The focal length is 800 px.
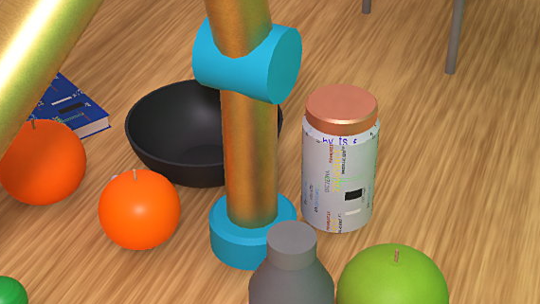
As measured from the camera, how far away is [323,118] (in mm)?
614

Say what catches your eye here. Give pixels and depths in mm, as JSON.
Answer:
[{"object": "jar", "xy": [339, 157], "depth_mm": 626}, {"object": "ball", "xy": [0, 302], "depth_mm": 574}]

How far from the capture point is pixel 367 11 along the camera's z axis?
3.315 feet

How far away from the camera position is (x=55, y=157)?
2.211 feet

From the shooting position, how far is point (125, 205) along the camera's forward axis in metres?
0.628

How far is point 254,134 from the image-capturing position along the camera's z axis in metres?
0.580

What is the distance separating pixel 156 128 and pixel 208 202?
0.102 meters

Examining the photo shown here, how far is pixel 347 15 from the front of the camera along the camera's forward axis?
1.010m

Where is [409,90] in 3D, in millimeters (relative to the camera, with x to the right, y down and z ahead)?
(151, -67, 864)

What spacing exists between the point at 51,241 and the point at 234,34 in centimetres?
27.0

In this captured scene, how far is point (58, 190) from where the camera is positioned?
26.94 inches

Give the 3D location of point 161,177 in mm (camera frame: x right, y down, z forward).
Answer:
(-89, 21, 654)

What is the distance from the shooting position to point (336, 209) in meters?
0.657
